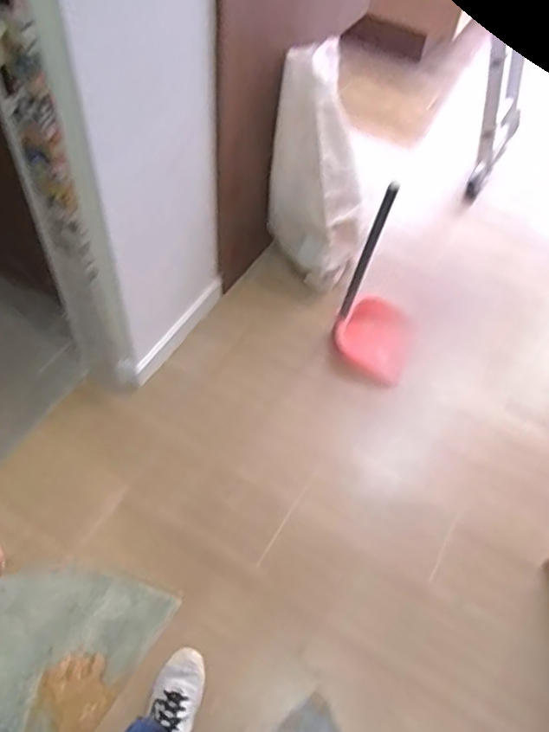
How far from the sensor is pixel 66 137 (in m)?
1.017

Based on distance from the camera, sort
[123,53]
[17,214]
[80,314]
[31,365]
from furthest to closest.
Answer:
[17,214], [31,365], [80,314], [123,53]

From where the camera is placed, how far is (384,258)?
7.015ft

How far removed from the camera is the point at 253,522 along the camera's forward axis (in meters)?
1.470

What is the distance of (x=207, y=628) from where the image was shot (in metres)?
1.358

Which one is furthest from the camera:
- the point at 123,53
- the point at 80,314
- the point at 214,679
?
the point at 80,314

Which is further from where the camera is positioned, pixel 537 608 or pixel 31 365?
pixel 31 365

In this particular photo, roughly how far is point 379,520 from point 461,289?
1.040 m

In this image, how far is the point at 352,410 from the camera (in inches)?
65.19

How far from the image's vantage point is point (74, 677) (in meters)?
0.295

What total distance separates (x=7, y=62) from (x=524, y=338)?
1747mm

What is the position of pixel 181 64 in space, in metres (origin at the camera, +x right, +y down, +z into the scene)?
(-0.210, -0.682, 1.289)

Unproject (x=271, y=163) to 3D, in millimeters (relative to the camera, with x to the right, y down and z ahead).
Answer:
(-9, -608, 1715)

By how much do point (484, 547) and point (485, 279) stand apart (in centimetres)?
111.0

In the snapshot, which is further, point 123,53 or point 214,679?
point 214,679

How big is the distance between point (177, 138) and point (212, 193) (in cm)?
22.1

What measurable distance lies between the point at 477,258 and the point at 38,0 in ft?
5.966

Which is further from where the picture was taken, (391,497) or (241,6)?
(391,497)

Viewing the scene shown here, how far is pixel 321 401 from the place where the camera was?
1.650 meters

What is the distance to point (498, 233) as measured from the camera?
236.9 cm

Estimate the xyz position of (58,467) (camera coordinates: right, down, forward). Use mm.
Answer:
(-563, 265, 1486)

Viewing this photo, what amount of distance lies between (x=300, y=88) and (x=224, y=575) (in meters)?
1.259

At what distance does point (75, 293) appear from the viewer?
53.71 inches
